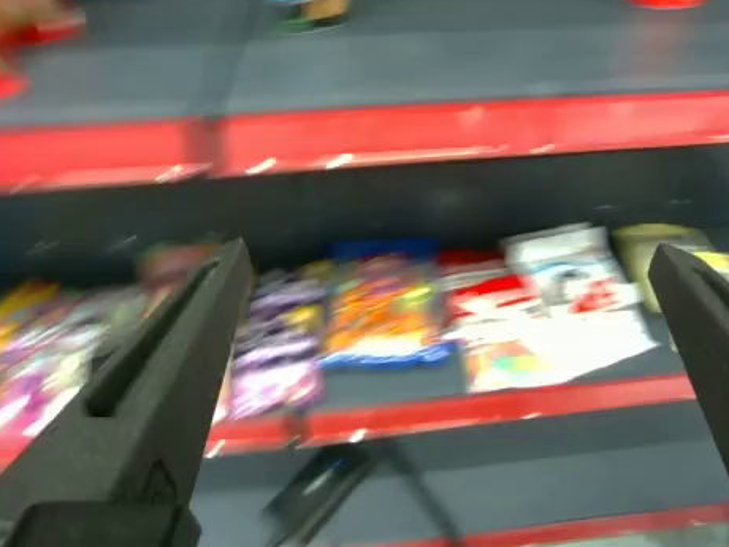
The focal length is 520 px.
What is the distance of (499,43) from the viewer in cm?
47.5

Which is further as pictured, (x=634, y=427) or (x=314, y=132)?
(x=634, y=427)

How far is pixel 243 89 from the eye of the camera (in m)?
0.435

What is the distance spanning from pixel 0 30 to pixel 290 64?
25.4cm

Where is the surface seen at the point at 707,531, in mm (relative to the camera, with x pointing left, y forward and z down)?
(-680, 943, 513)

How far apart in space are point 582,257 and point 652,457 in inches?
19.14

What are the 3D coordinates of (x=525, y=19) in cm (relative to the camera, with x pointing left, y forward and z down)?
(-16.7, 52.5, -26.3)

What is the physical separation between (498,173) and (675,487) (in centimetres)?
69.0

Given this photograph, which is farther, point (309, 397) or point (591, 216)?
point (591, 216)

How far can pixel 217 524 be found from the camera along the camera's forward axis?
37.20 inches

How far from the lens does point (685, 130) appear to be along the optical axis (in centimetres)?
38.9

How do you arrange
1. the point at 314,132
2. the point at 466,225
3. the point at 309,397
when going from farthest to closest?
the point at 466,225
the point at 309,397
the point at 314,132

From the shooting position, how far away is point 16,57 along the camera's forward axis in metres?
0.500

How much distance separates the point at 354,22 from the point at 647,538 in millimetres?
1042

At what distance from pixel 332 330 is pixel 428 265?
0.189m

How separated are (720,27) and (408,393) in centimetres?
53.5

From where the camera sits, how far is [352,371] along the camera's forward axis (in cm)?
69.8

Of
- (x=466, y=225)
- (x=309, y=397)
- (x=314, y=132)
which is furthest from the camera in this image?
(x=466, y=225)

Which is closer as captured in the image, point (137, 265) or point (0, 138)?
point (0, 138)

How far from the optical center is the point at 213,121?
0.394 meters

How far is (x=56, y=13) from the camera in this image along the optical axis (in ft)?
1.717

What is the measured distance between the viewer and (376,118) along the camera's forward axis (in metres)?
0.388

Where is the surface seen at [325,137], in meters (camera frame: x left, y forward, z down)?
(0.028, 0.393, -0.101)
